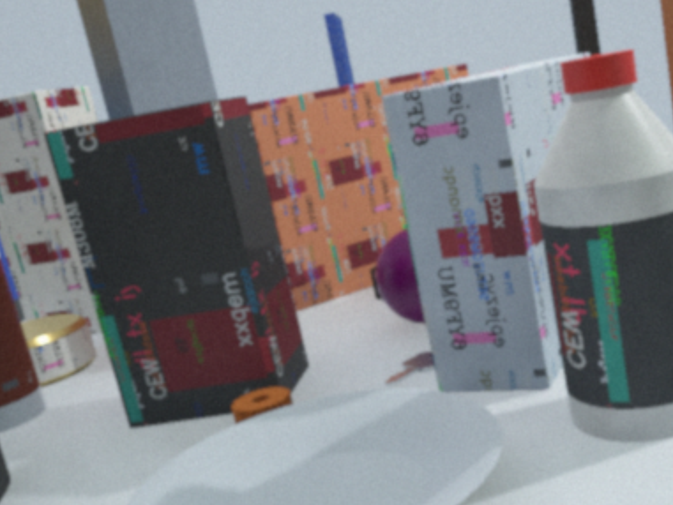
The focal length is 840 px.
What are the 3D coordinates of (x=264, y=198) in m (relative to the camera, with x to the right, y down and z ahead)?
(-0.041, -0.031, 0.498)

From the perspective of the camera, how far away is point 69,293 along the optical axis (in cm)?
74.6

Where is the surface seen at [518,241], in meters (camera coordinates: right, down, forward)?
(0.087, -0.006, 0.395)

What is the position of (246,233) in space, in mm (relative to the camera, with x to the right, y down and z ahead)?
(-47, -10, 459)

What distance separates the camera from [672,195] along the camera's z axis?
314mm

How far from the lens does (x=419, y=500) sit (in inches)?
12.72

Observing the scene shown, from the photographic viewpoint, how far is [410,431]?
37.5cm

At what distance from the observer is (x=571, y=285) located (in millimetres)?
335

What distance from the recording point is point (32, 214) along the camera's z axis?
0.738 metres

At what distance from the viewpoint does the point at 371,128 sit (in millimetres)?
691

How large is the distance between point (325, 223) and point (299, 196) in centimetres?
3.1

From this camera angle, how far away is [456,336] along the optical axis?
424 millimetres

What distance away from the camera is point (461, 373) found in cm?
42.8
